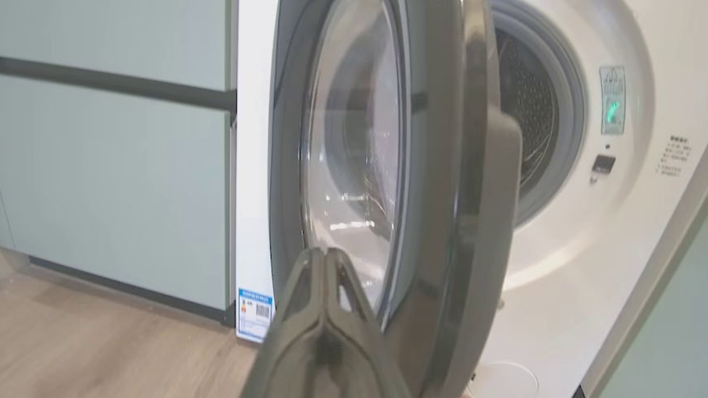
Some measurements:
Pixel <544, 14> is it farther from camera than pixel <184, 104>? Yes or no?
No
Seen from the camera, which is farther off, pixel <609, 2> or pixel <241, 294>?
Pixel <241, 294> is further.
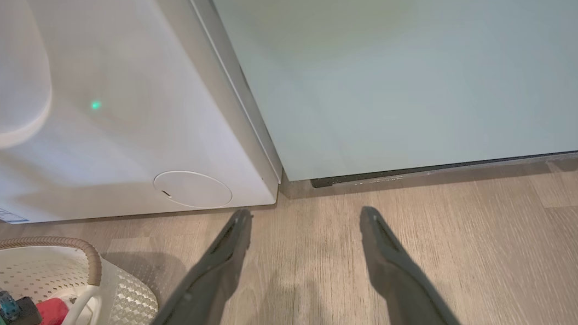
Pixel <10, 59> is it farther from camera than pixel <102, 155>? Yes or no?
No
Seen from the camera, which is farther off, pixel <551, 288> or pixel <162, 197>?
Pixel <162, 197> is further.
